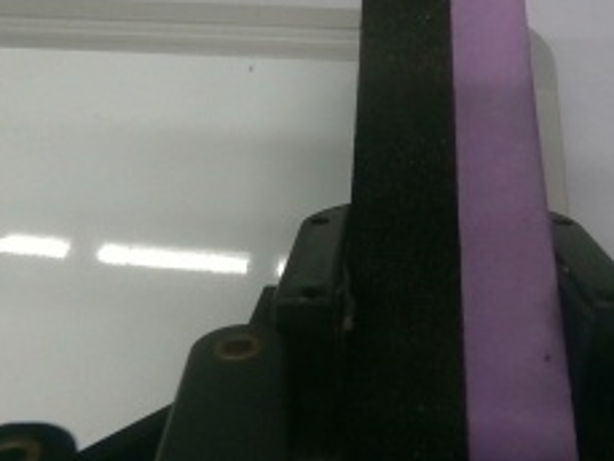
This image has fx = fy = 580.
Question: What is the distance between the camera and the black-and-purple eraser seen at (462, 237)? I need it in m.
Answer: 0.079m.

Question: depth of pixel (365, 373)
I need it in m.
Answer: 0.073m.

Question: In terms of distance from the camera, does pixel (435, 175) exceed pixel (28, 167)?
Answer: Nope.

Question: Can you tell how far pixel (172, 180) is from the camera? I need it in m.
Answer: 0.148m.

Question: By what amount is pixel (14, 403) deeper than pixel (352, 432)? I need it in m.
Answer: 0.058m.

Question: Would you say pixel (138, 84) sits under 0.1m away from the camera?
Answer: Nope.

